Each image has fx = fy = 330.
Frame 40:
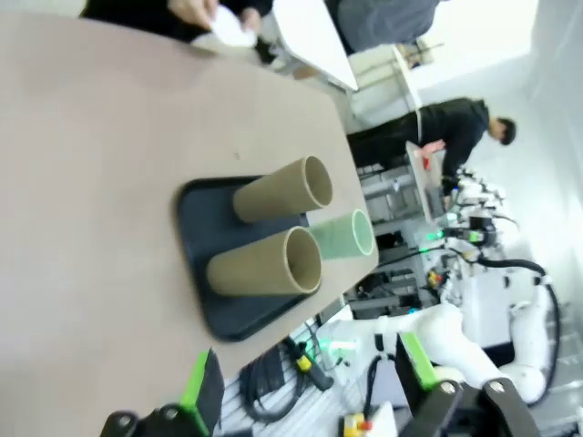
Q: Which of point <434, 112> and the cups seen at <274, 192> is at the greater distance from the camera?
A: Point <434, 112>
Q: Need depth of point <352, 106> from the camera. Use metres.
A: 4.02 metres
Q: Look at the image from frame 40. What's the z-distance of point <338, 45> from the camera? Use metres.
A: 1.37 metres
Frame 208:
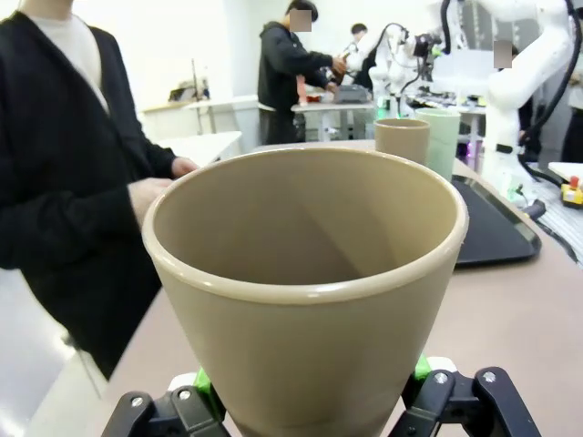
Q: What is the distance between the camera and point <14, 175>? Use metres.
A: 0.37 metres
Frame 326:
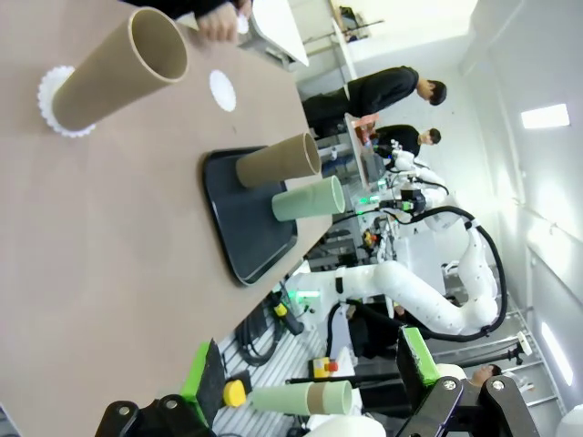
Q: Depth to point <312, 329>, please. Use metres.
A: 1.18 metres
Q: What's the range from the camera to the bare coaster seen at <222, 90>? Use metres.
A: 0.67 metres
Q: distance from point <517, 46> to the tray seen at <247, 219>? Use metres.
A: 3.52 metres
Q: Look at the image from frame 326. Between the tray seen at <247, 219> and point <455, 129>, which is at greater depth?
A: Point <455, 129>
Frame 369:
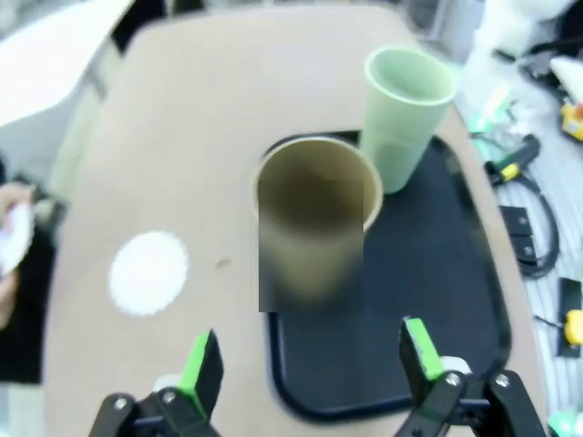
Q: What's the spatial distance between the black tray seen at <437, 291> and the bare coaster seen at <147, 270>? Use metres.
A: 0.33 metres
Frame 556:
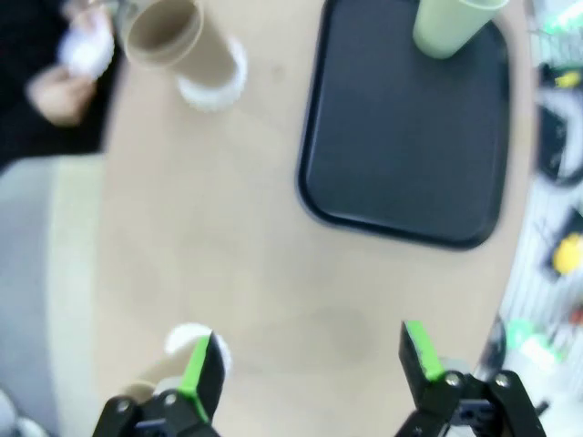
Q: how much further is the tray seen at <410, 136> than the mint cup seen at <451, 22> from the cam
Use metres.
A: 0.11 metres
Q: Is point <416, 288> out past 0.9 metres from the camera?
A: No
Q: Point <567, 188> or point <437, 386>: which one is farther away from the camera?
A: Point <567, 188>
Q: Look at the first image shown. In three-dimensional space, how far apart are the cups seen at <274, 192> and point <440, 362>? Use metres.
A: 0.64 metres
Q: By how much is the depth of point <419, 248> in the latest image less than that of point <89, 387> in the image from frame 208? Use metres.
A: 0.81 metres
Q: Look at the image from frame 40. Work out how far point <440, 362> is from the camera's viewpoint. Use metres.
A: 0.76 metres
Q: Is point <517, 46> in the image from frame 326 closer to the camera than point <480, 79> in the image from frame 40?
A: Yes
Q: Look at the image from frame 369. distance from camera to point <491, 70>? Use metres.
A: 0.56 metres
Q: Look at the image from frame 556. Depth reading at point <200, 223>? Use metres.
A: 0.42 metres
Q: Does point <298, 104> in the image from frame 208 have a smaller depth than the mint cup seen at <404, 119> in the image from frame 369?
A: No
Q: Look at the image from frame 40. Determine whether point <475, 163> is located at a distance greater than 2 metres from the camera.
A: Yes
